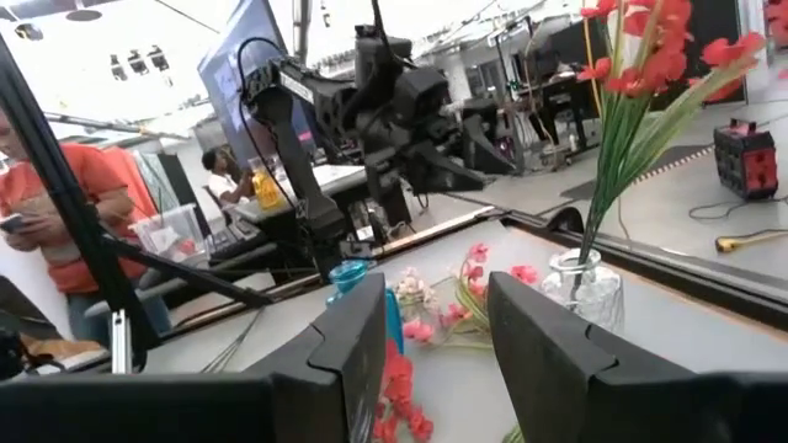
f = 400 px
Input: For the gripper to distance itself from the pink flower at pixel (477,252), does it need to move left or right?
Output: left
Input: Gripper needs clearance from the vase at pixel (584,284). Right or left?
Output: left
